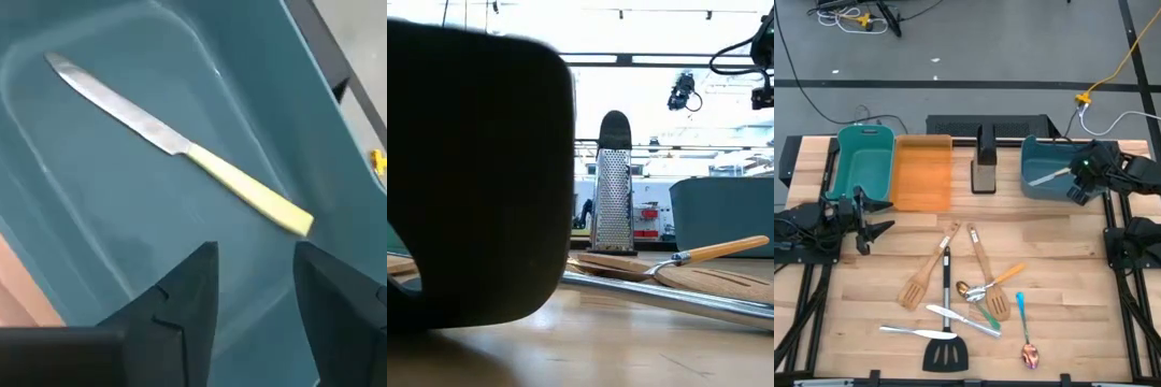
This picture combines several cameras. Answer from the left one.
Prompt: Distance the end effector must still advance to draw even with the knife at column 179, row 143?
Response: 14.9 centimeters

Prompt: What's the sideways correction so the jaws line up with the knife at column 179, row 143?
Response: left 4.6 centimeters

